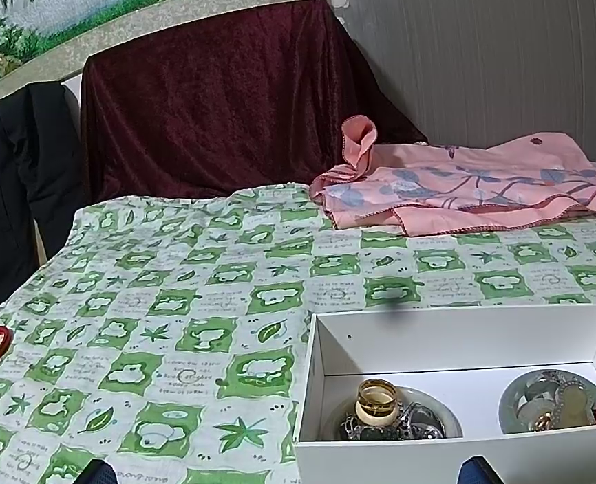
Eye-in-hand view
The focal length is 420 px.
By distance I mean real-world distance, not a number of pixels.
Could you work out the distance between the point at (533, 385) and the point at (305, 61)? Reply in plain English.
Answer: The vector from the point at (533, 385) to the point at (305, 61) has a length of 51 centimeters.
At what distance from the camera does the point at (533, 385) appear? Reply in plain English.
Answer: Relative to the camera, the point at (533, 385) sits at a depth of 19 centimeters.
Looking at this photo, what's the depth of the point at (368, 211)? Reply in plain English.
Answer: The point at (368, 211) has a depth from the camera of 44 centimeters.
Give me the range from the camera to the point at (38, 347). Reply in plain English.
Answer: From where the picture was taken, the point at (38, 347) is about 33 centimeters away.
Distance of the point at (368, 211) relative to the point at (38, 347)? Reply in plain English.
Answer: The Euclidean distance from the point at (38, 347) to the point at (368, 211) measures 35 centimeters.
